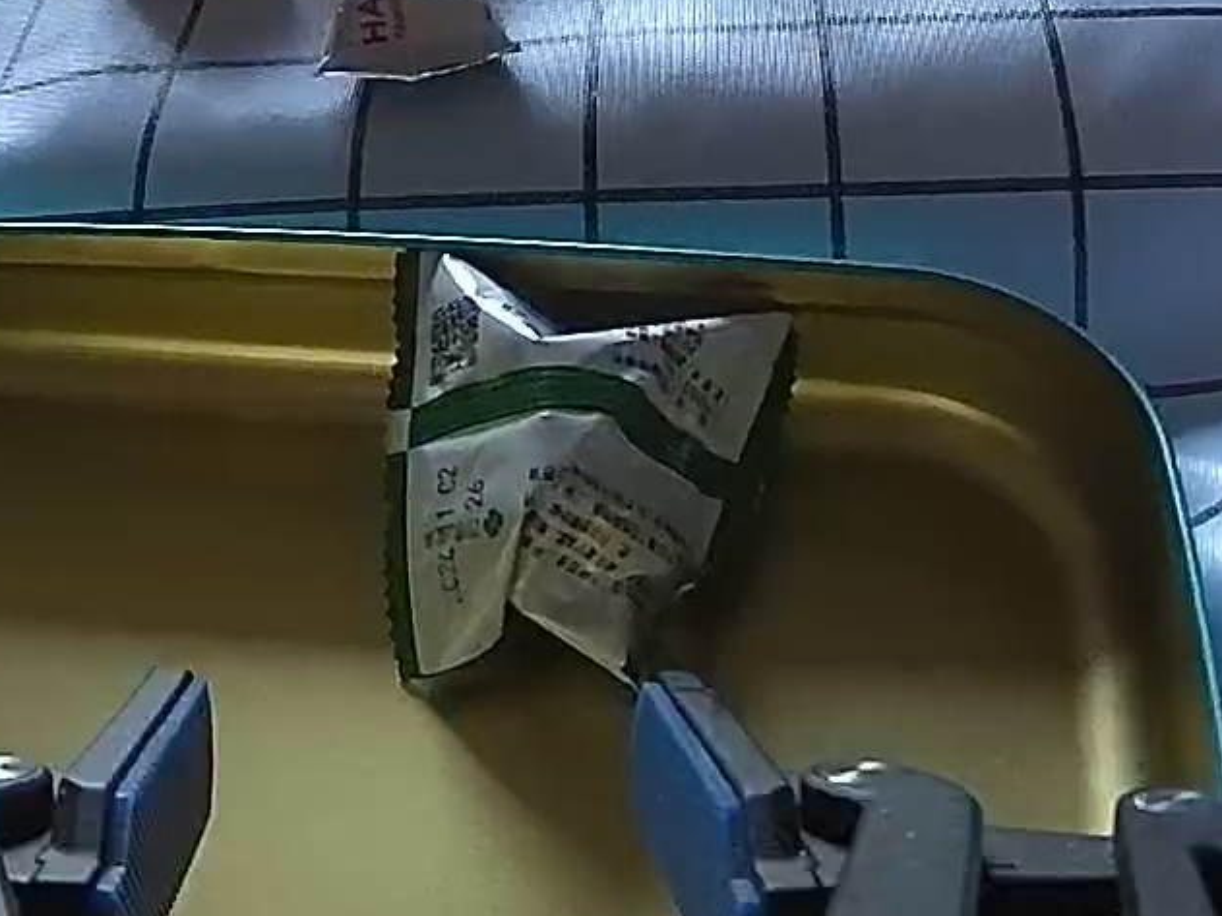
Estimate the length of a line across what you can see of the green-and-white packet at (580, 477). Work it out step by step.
True size ≈ 5.2 cm
Edge pixels: (395, 465), (750, 488)
Size in pixels = sqrt((750 - 395)^2 + (488 - 465)^2) = 356 px
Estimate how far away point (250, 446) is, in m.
0.240
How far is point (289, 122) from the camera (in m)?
0.259
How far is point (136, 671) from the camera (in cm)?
21.6
